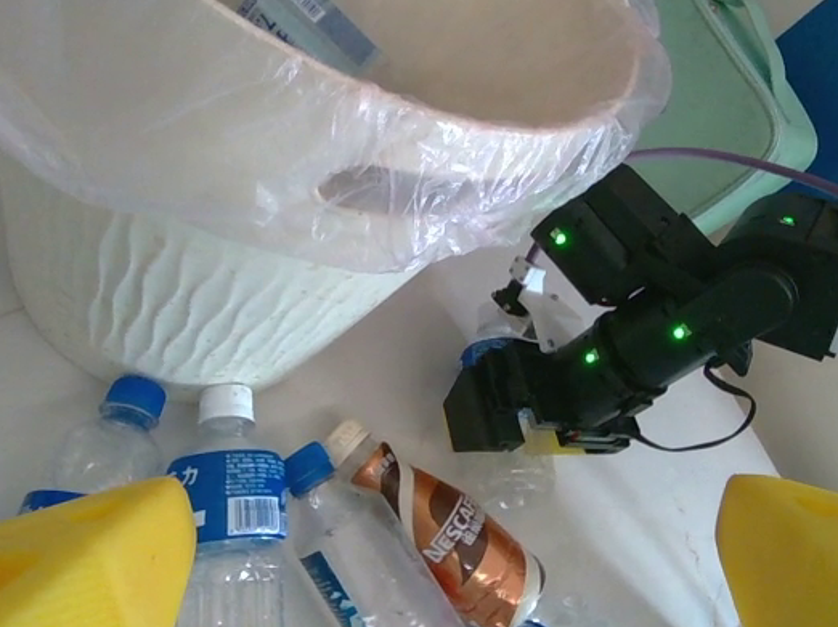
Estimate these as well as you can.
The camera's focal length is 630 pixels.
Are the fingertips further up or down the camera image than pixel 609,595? up
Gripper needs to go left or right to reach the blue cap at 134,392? left
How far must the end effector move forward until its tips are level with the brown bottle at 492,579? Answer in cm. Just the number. 19.5
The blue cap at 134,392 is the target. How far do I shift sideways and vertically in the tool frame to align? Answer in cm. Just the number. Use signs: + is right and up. -17.4, -13.6
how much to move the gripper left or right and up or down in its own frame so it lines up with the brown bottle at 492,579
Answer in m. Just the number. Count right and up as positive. 0.026, -0.260
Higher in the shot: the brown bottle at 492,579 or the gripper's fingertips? the gripper's fingertips
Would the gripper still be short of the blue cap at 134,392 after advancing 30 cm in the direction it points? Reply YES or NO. NO
